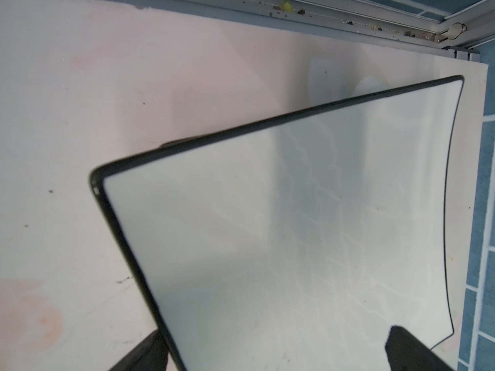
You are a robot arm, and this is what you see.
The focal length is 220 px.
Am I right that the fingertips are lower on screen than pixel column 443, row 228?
yes
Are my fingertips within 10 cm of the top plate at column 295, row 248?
yes
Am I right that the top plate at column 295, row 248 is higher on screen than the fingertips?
yes
